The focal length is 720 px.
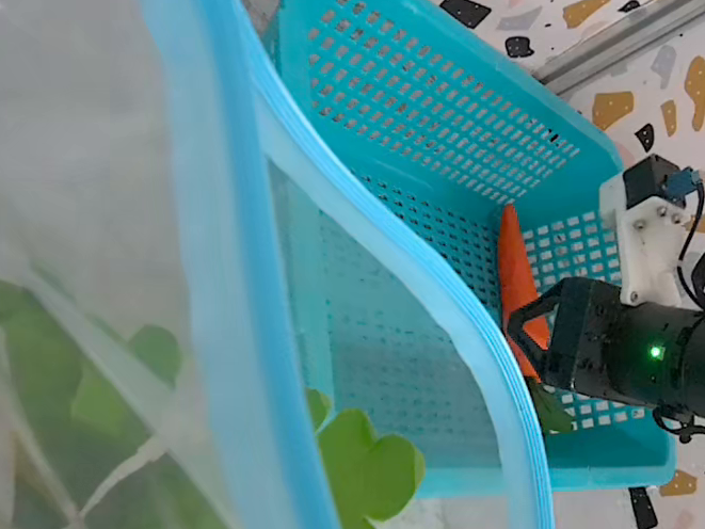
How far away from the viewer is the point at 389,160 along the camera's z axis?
1.721ft

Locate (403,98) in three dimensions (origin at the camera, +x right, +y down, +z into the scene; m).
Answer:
(0.037, -0.097, 0.481)

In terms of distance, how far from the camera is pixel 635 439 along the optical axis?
1.678ft

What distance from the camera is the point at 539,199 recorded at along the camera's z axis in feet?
1.995

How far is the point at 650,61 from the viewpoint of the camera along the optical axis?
73.0 centimetres

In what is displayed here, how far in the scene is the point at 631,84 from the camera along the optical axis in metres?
0.743

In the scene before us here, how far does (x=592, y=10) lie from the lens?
705 mm

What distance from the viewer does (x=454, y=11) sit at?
2.207ft

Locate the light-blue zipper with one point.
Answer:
[238, 343]

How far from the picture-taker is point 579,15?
0.708 m

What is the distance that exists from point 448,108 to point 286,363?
44.6 centimetres

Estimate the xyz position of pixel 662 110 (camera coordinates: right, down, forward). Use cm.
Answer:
(32.2, -14.6, 71.9)
